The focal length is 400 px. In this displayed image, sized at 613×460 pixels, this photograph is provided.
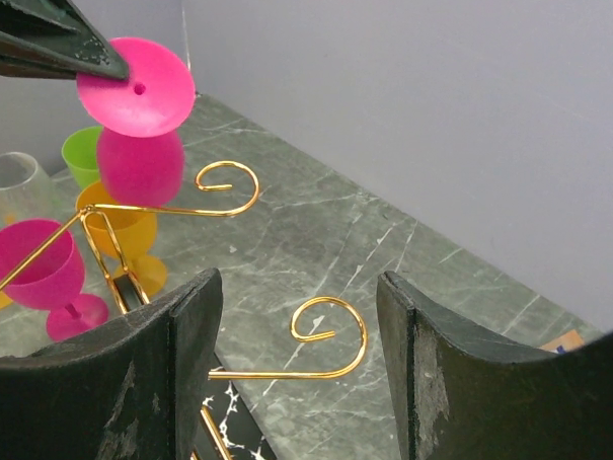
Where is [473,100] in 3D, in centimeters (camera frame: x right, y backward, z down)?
(23.1, -54.2, -17.8)

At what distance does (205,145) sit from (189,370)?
27.97 inches

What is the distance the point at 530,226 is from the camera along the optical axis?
609 millimetres

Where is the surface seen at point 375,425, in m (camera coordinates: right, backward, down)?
(0.089, -0.509, 0.251)

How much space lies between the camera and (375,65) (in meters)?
0.598

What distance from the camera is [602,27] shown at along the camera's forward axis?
0.410m

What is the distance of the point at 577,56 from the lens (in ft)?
1.435

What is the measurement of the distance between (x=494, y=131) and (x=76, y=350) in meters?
0.587

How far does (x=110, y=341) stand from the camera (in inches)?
3.25

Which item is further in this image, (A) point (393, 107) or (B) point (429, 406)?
(A) point (393, 107)

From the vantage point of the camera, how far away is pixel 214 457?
17.47 inches

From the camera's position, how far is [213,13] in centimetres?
72.1

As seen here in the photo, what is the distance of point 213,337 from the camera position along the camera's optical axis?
140 millimetres

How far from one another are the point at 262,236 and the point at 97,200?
10.30 inches

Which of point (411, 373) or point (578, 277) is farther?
point (578, 277)

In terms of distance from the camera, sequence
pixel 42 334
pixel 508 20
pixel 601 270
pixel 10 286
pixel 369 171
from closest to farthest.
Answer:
pixel 10 286
pixel 508 20
pixel 42 334
pixel 601 270
pixel 369 171

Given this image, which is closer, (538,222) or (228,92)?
(538,222)

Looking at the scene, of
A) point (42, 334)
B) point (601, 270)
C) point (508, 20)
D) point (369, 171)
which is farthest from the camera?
point (369, 171)

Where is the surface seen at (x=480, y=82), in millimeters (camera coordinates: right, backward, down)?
(231, -520, -196)

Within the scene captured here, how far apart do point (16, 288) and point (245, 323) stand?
10.89 inches

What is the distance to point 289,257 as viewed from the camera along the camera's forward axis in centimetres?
64.7

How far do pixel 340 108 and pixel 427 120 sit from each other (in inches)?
6.16

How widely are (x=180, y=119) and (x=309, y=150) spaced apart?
0.530m
